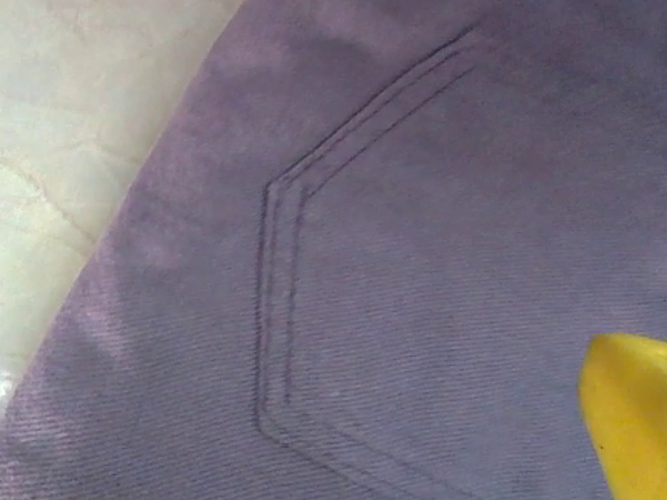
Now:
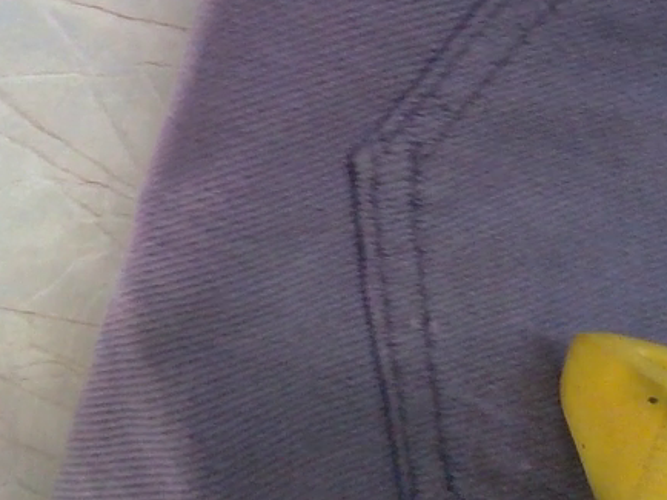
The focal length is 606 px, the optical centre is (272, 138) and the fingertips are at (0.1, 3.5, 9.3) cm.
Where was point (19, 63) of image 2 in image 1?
[78, 194]
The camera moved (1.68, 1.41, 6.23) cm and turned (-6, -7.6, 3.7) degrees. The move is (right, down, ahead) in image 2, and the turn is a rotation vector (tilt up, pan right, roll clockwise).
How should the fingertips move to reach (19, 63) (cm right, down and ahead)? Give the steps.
Match in image 1: (78, 194)
Lens distortion: small
Corrected for the turn = (78, 194) rotated by (6, 7.6, -3.7) degrees = (166, 139)
Parallax in x = 166 - 19 = 147 px
Pixels from centre = 166 - 272 = -106 px
Depth = (focal length * move right - pixels from centre * move ahead) / parallax = (606 * 1.68 - (-106) * 6.23) / 147 = (1018.08 - (-660.38)) / 147 = 1678.46 / 147 = 11.4 cm
Right of the camera = (x - centre x) * depth / focal length = (19 - 272) * 11.4 / 606 = -4.8 cm
Down from the camera = (y - centre y) * depth / focal length = (63 - 138) * 11.4 / 606 = -1.4 cm
From the fingertips = (right, down, depth) - fingertips = (-4.8, -1.4, 11.4) - (0.1, 3.5, 9.3) = (-4.9, -4.9, 2.1) cm
Would closing now pinch that exact spot? no
